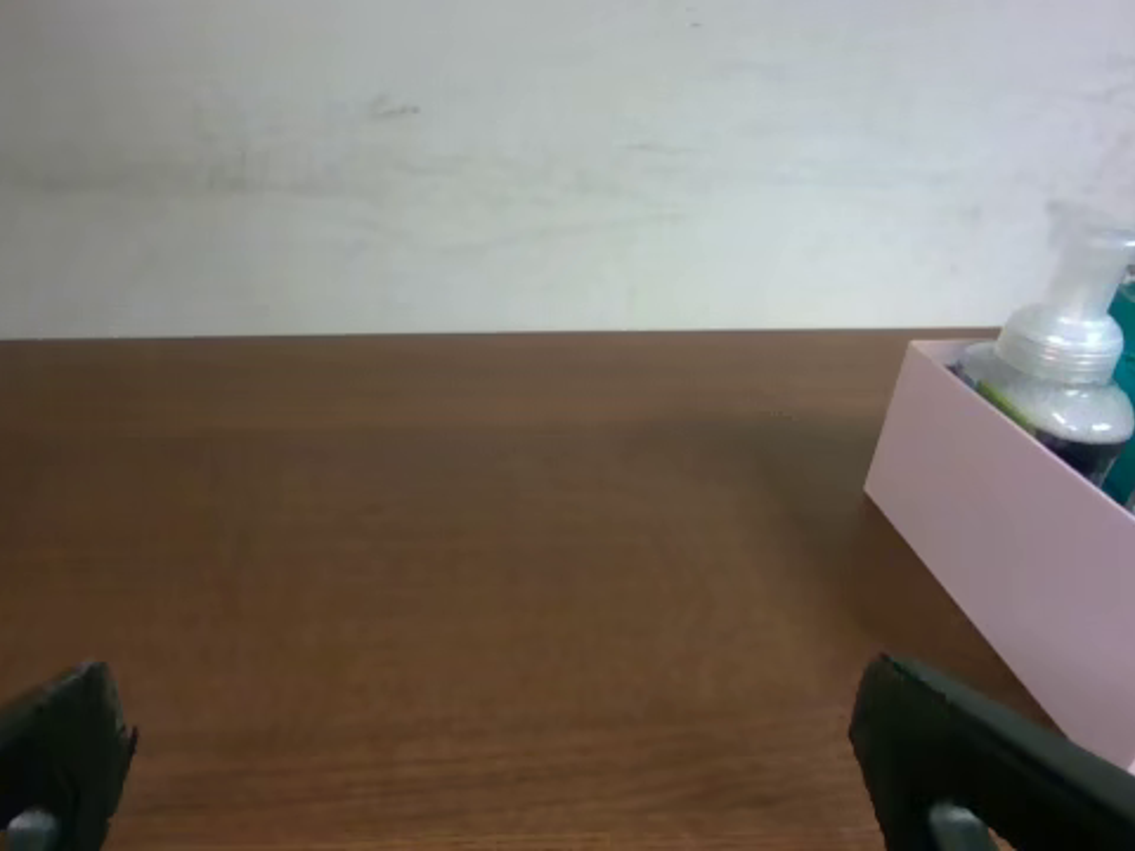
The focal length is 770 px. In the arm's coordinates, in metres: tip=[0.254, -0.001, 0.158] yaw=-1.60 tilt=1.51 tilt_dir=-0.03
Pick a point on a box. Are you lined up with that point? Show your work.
Box: pixel (1114, 625)
Spot straight below the gripper: below the image
Error right in the image ≈ 0.223 m
Error up in the image ≈ 0.135 m
Image right, in the arm's axes = (cos(yaw), sin(yaw)) = (cos(-1.60), sin(-1.60)) = (-0.029, -1.000)
Image up, in the arm's axes = (-sin(yaw), cos(yaw)) = (1.000, -0.029)
Move = error right · image right + error up · image up = 0.223 · (-0.029, -1.000) + 0.135 · (1.000, -0.029) = (0.129, -0.227) m
New position = tip + move = (0.254, -0.001) + (0.129, -0.227) = (0.383, -0.228) m
Distance to move = √(0.129² + (-0.227)²) = 0.261 m
Lined up (within 0.02 m)? 0.261 ≥ 0.02, so no
